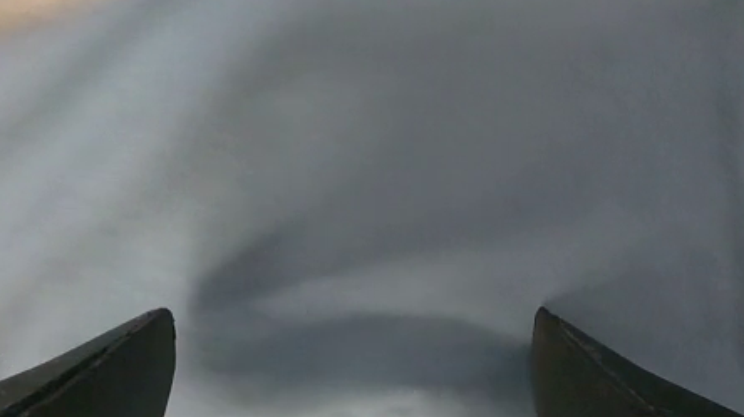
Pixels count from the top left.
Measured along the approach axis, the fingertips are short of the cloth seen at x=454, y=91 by 3 centimetres.
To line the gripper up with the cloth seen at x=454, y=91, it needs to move 2 centimetres right.
